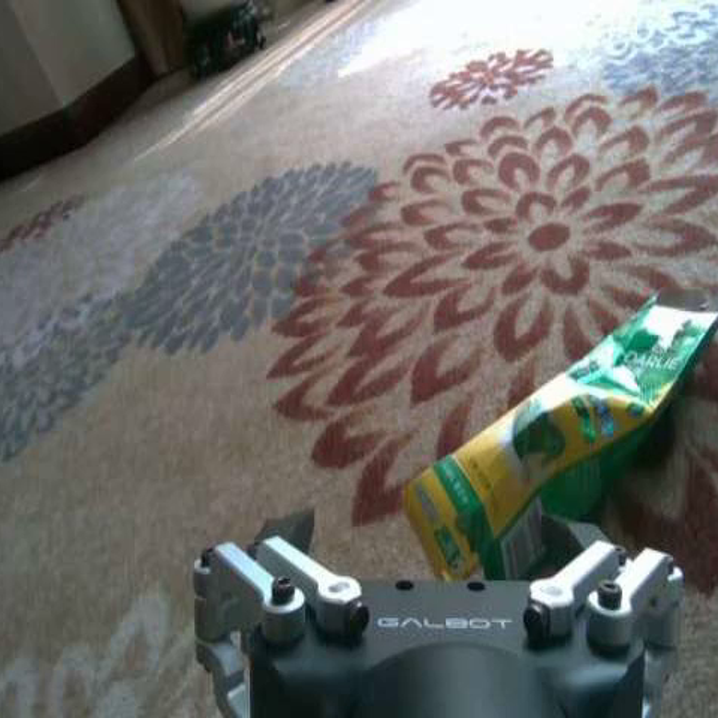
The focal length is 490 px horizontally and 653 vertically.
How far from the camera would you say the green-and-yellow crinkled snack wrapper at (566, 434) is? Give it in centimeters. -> Around 26.3 centimeters.
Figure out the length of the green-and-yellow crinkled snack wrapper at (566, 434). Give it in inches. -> About 7.8 inches, I think.
